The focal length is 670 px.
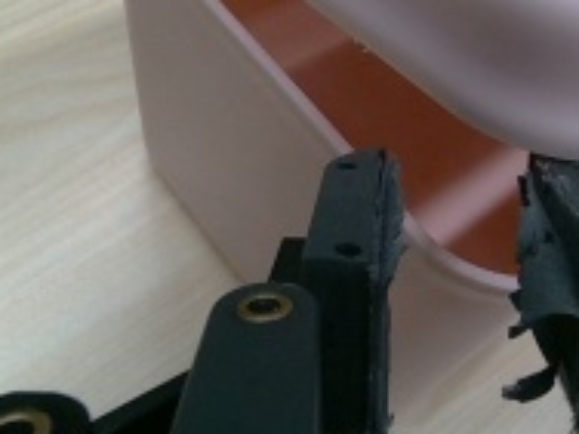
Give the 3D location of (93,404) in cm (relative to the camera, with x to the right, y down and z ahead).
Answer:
(-6.0, 5.9, 22.9)

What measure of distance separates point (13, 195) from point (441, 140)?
0.553 ft

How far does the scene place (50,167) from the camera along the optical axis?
0.27 metres

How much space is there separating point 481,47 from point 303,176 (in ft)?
0.27

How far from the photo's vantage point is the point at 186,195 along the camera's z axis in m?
0.25

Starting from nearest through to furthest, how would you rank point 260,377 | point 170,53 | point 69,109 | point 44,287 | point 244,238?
point 260,377
point 170,53
point 244,238
point 44,287
point 69,109

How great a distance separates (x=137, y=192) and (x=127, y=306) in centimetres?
4.6

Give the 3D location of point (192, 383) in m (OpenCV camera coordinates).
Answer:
(-0.008, 0.015, 0.064)

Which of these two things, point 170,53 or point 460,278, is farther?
point 170,53

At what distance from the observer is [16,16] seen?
30.2 cm

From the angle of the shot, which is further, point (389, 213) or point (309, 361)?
point (389, 213)

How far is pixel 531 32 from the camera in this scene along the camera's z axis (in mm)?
80

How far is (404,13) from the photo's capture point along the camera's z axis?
0.301 feet

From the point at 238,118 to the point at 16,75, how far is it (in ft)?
0.49

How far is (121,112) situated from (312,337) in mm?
234

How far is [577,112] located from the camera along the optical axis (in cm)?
8.4

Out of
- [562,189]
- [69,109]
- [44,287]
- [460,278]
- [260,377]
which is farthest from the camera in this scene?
[69,109]

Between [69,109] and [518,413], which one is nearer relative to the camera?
[518,413]

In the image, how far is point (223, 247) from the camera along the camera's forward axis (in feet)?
0.81

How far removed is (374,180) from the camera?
0.09m

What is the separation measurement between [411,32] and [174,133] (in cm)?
14.5

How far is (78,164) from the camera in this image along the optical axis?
0.889 ft

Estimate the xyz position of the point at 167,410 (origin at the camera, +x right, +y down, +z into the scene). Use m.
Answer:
(-0.012, 0.019, 0.071)
